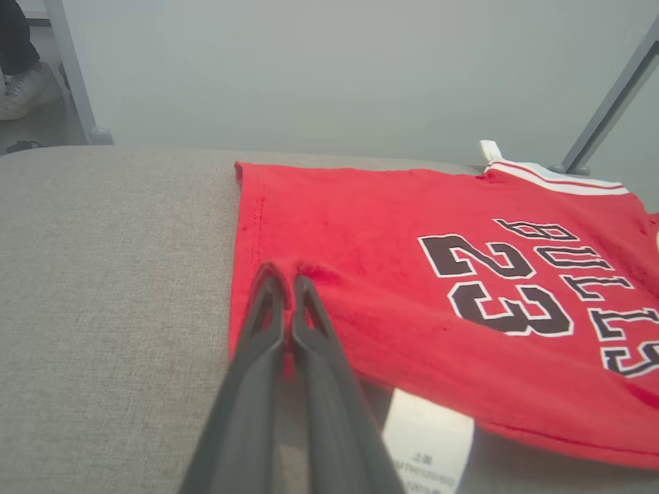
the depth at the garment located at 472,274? I'd say 9.9 inches.
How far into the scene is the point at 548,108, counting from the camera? Approximately 25.7 inches.
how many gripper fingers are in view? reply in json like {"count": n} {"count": 2}
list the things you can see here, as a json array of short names ["red bulls jersey", "white tag", "gripper", "grey tabletop", "pale panel", "metal posts", "shoe", "dark trouser leg"]
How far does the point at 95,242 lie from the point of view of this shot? Its depth is about 8.9 inches.
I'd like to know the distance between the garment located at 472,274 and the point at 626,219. Approximately 8.3 inches.
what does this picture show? a gripper is at the edge of a red bulls jersey with the number 23, laid out on a grey surface, with someone's leg and shoe in the background.
